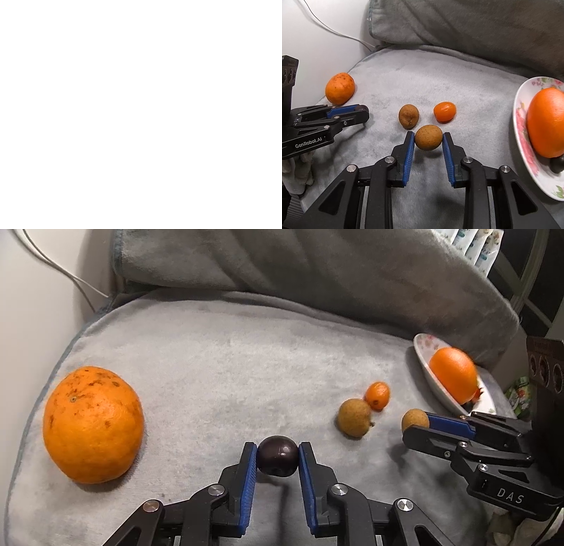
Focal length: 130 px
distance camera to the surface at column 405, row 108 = 6.2 in
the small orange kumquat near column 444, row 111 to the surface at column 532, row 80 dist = 5.4 in
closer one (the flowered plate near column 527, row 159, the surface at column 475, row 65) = the flowered plate near column 527, row 159
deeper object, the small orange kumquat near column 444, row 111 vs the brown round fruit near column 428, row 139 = the small orange kumquat
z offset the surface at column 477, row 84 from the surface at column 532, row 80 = 2.3 in
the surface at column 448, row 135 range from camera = 4.5 in
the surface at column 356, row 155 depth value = 6.0 in
